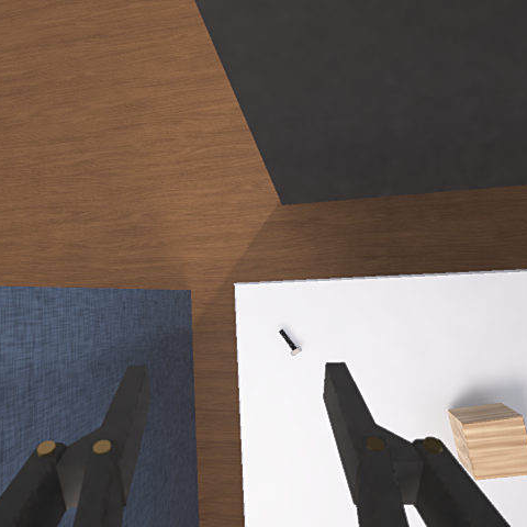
Please report the left/right offset of the cube at x=492, y=441 from the gripper. (Unit: millimeters) No need to be exact.

185mm to the right

The bolt at x=290, y=343: nearer than 120mm to the end effector's fingertips?

no

What's the approach distance from the fingertips to the cube at x=492, y=441, in millimeters? No need to be exact.

112mm

